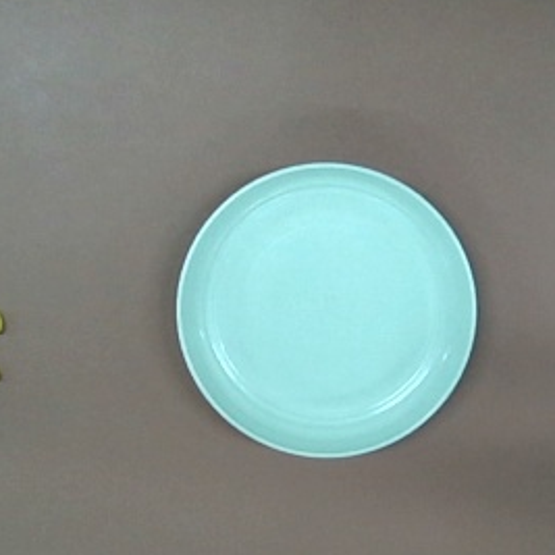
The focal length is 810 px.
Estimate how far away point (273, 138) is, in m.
0.539
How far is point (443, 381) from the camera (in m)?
0.553
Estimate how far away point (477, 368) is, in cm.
57.0
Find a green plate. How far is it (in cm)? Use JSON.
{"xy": [329, 310], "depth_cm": 55.5}
